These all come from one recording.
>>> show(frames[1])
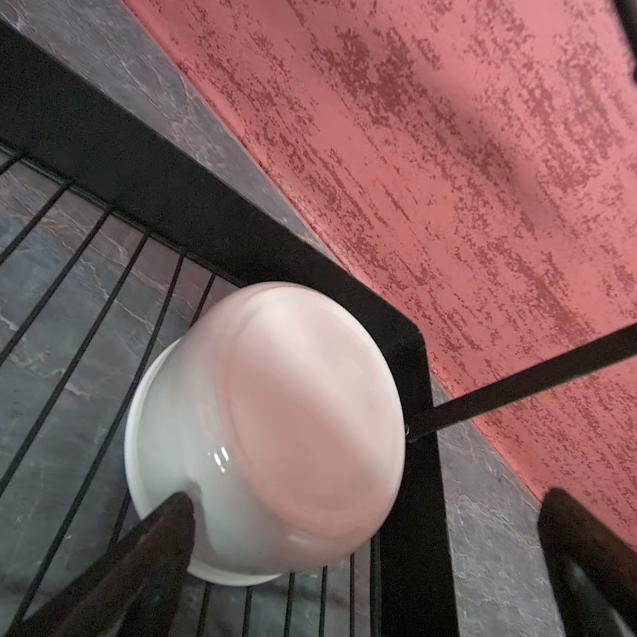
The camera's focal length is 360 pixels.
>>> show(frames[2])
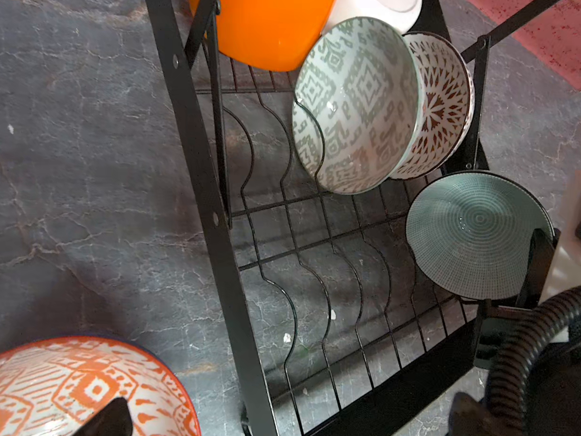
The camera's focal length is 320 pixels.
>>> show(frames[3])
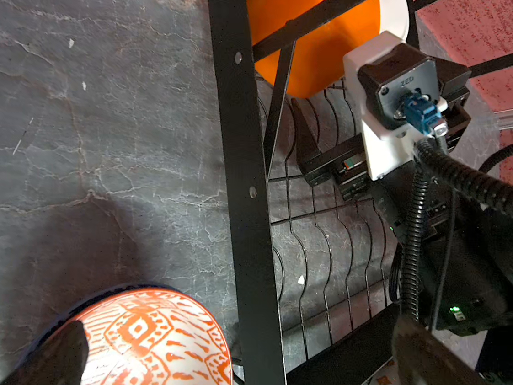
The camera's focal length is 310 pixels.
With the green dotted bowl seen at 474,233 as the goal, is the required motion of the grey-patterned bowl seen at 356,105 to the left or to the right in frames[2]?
right

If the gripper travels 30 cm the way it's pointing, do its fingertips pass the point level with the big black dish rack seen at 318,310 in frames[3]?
Yes.

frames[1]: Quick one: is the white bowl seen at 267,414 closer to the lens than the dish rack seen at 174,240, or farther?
closer

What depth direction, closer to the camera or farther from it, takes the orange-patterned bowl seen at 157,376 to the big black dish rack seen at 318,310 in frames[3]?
farther

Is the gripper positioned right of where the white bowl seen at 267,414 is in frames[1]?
Yes.

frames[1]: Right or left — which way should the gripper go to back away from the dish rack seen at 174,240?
right

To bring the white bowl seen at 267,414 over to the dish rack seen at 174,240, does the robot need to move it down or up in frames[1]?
up

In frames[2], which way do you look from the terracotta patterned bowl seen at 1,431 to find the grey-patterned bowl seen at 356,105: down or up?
up

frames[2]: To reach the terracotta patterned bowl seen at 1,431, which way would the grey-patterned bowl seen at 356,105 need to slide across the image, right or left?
left

